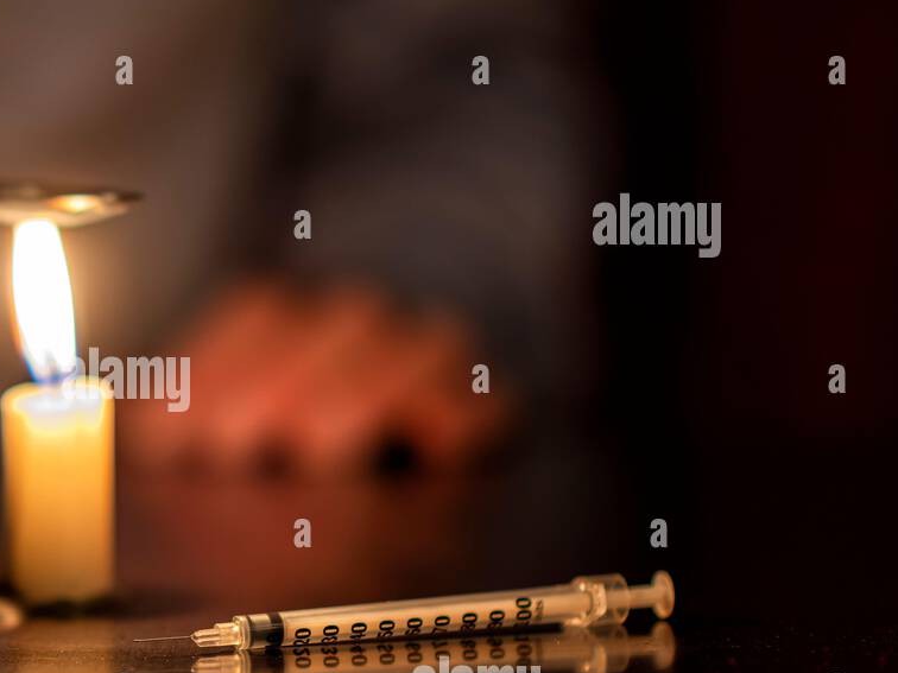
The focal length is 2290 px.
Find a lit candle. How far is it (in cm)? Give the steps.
Location: (55, 442)
Endpoints: (39, 220), (68, 602)
Span in the image = sqrt((68 - 39)**2 + (602 - 220)**2) = 383 px
Real span ~ 8.9 cm
Depth = focal length * real span / span in the image = 2290 * 8.9 / 383 = 53.2 cm
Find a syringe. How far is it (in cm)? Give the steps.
Location: (444, 616)
Endpoints: (152, 639), (671, 592)
Span in the image = sqrt((671 - 152)**2 + (639 - 592)**2) = 521 px
Real span ~ 11.3 cm
Depth = focal length * real span / span in the image = 2290 * 11.3 / 521 = 49.7 cm
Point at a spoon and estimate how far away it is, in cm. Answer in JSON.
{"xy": [6, 194], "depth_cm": 51.9}
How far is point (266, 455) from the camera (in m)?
0.739
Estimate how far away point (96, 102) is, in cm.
79.4
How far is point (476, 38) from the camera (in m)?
0.788
